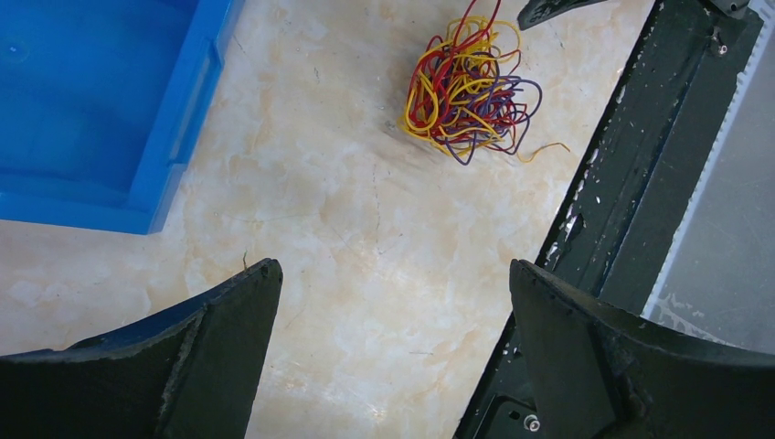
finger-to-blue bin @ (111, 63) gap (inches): 9
